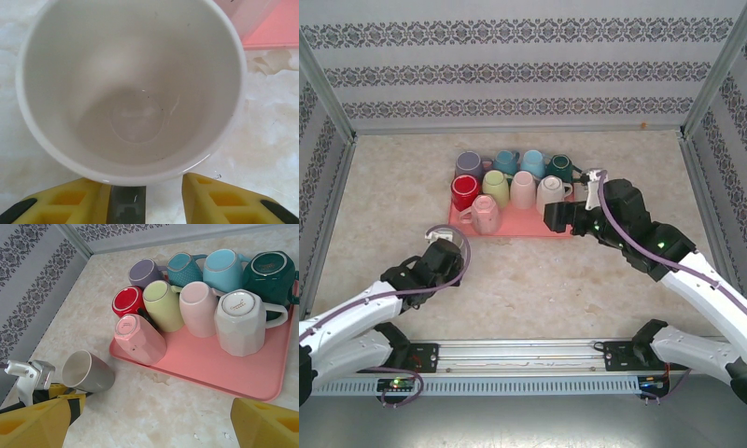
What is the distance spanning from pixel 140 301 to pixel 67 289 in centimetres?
53.6

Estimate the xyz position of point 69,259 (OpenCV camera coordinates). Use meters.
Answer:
(-0.348, -0.342, 0.790)

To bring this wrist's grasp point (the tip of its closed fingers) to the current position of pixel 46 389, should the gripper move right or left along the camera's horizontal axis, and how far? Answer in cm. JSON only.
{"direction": "left", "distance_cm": 17.7}

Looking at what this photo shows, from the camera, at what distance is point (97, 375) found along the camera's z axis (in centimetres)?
38.3

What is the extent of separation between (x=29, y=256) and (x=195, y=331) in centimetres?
66.6

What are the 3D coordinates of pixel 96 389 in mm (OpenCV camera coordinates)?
(-118, 114, 406)

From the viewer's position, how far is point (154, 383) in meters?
0.399

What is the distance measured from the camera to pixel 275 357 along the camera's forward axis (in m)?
0.318

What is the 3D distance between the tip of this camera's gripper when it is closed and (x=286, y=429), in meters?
0.056

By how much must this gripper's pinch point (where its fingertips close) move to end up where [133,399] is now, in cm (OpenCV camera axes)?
(-3.7, 10.0, 31.0)

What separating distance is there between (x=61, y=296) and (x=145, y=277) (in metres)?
0.512

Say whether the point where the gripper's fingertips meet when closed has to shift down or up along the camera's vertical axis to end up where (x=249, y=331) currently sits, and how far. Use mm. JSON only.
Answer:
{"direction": "up", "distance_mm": 44}

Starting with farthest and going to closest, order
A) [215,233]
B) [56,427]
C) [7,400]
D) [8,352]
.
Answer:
[8,352] → [7,400] → [215,233] → [56,427]

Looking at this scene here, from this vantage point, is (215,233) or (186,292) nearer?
(186,292)

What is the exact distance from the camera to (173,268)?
14.96 inches

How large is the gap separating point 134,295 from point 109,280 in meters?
0.277

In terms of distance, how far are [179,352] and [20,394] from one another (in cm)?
30.5

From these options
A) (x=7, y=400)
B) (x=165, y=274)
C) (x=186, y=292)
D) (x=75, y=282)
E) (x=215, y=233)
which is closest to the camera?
(x=186, y=292)

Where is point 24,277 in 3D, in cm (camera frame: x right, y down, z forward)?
(-45.3, -21.9, 66.0)

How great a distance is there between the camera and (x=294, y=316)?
13.28 inches

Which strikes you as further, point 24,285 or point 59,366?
point 24,285

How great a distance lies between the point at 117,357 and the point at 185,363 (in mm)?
171

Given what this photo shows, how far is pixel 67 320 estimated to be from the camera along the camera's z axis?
0.656 metres

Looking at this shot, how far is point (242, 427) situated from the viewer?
8.3cm

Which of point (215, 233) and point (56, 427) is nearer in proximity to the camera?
point (56, 427)

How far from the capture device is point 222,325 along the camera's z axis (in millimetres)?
287

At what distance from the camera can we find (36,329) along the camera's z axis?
72.0 cm
